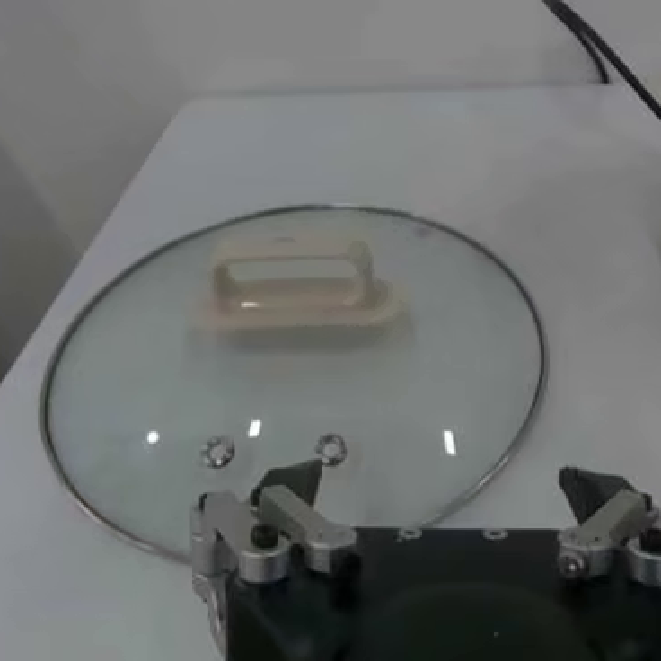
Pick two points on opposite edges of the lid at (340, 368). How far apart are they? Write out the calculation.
Physical size: about 26.6 cm
Endpoints: (42, 409), (543, 341)
Size in pixels = sqrt((543 - 42)^2 + (409 - 341)^2) = 506 px
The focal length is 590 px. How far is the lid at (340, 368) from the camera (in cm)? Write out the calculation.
Distance from the camera = focal length * physical size / size in pixels = 590 * 26.6 / 506 = 31.0 cm
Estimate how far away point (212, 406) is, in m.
0.299
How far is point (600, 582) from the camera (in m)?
0.144
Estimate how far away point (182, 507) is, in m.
0.259
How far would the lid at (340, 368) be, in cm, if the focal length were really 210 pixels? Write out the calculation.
Distance from the camera = focal length * physical size / size in pixels = 210 * 26.6 / 506 = 11.0 cm
